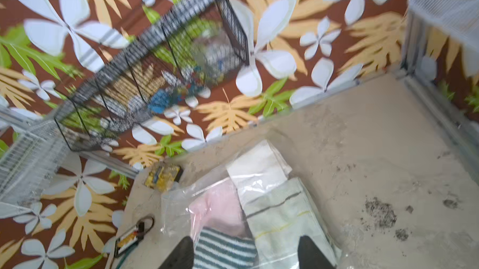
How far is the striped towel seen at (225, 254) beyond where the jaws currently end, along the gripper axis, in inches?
7.9in
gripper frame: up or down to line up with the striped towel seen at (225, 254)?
down
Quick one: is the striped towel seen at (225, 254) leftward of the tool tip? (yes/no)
yes
